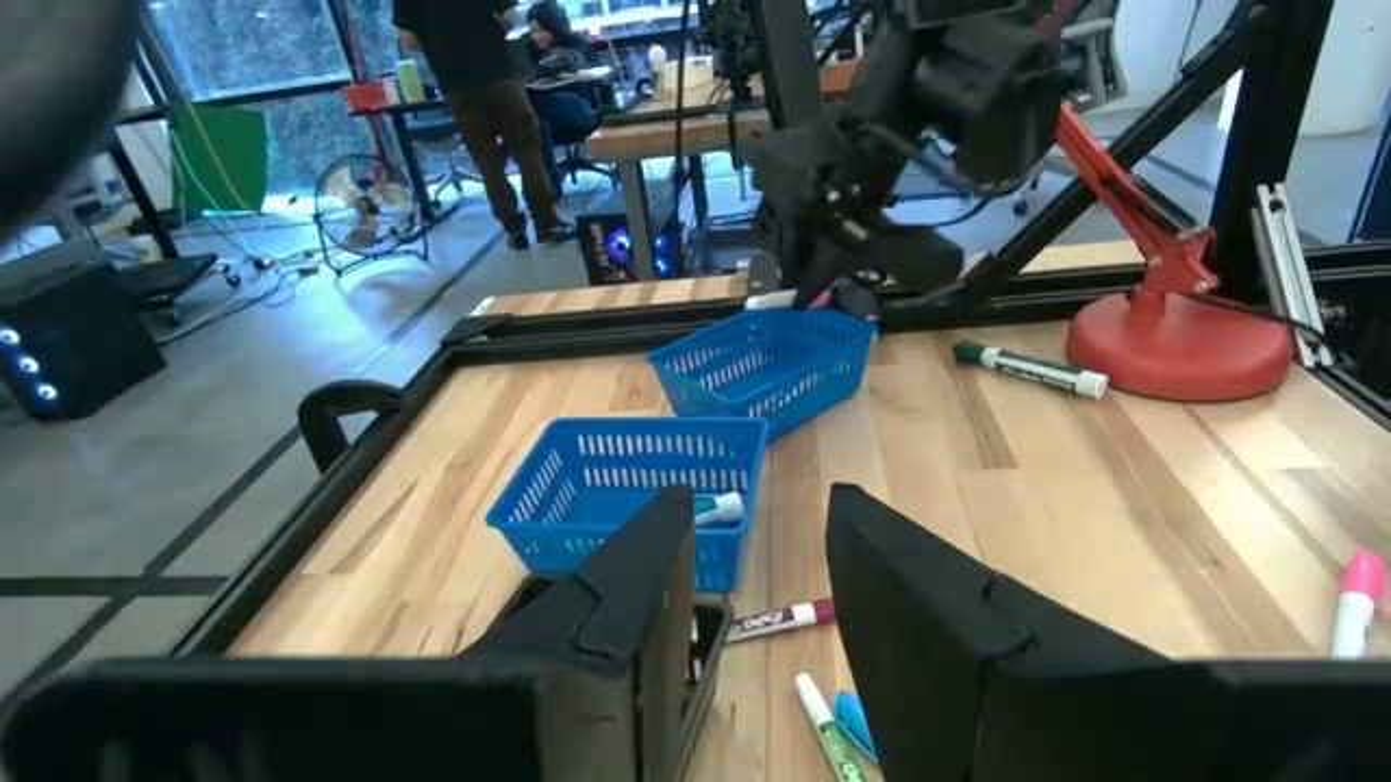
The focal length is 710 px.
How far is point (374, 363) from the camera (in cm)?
297.2
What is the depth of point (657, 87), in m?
2.243
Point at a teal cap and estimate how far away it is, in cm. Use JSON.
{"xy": [968, 350], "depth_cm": 59.0}
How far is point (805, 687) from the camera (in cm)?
33.6
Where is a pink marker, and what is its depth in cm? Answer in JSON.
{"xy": [805, 615], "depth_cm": 37.6}
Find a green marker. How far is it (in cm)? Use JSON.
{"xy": [1035, 370], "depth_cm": 55.1}
